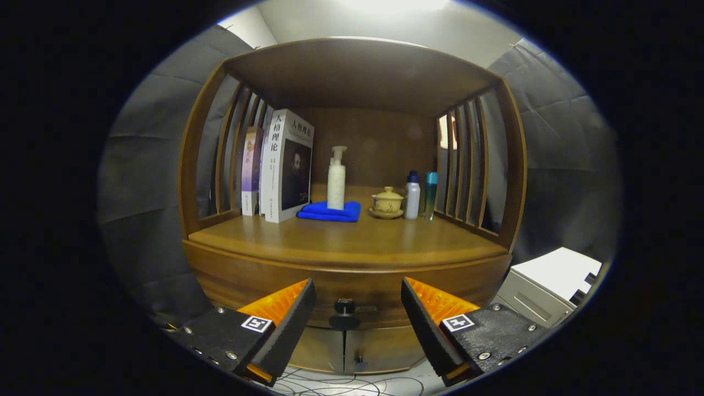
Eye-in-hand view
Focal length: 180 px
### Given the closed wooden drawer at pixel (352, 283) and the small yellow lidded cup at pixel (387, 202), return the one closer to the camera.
The closed wooden drawer is nearer the lens.

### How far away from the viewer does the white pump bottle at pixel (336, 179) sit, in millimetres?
It's 426mm away.

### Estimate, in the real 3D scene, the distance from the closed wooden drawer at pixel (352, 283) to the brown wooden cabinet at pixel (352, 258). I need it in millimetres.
Roughly 35mm in a straight line.

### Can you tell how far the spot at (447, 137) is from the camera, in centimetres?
42.9cm from the camera.

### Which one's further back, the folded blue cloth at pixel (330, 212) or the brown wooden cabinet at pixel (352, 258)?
The folded blue cloth.

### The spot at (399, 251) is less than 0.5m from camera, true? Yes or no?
yes

